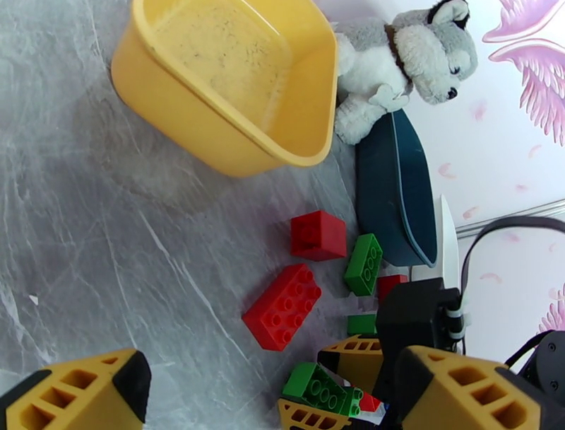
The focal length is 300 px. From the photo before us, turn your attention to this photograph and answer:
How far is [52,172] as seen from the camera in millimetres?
120

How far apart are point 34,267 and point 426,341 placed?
19.6 cm

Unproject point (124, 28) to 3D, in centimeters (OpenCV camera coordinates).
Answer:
(-11.1, -14.3, 16.2)

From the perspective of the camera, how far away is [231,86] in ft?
0.756

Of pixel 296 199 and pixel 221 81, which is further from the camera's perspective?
pixel 296 199

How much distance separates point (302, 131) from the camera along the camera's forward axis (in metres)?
0.221

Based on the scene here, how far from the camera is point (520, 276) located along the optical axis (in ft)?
2.030

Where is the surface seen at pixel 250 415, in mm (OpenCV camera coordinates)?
(-17, 138, 177)

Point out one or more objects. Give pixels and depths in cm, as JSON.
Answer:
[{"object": "husky plush", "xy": [395, 61], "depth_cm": 26.6}]

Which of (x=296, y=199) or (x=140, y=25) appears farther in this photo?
(x=296, y=199)

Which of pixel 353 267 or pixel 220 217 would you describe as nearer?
pixel 220 217

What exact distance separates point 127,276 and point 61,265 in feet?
0.126

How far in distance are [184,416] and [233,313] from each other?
0.078 meters

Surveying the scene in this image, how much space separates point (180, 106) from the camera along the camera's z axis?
14.1 cm

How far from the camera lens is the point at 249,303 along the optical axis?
0.665ft

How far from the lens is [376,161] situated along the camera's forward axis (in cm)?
34.3

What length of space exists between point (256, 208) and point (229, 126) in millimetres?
90

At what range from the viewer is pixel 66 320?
0.367 feet
